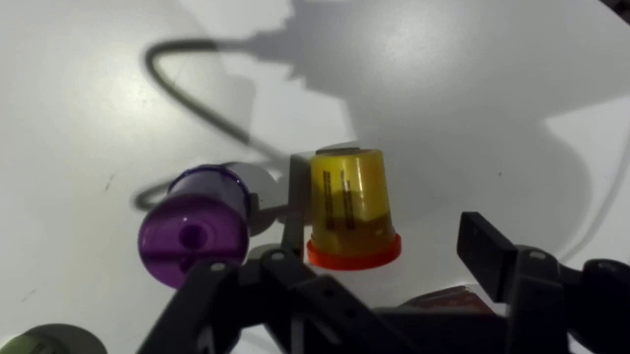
For this image, determine the depth of the red lid at (x=354, y=260). [m] Format: JSON
Answer: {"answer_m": 0.172}
Does the surface at (x=13, y=257) sit beyond the 0.13 m mark from the camera? Format: JSON
Answer: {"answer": true}
I'd like the distance from the camera to the surface at (x=167, y=205). [m] Format: JSON
Answer: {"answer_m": 0.151}
What is the distance between the camera and the surface at (x=28, y=195), in m? Format: JSON
Answer: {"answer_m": 0.190}
depth of the surface at (x=72, y=73)
[m] Format: JSON
Answer: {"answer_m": 0.178}
Give me the depth of the surface at (x=352, y=31). [m] Format: JSON
Answer: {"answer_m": 0.191}
Camera distance of the surface at (x=96, y=142), in m? Format: JSON
Answer: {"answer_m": 0.188}
Estimate the true distance between the surface at (x=167, y=205) and the red lid at (x=354, y=260). [m] Format: JSON
Answer: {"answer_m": 0.088}
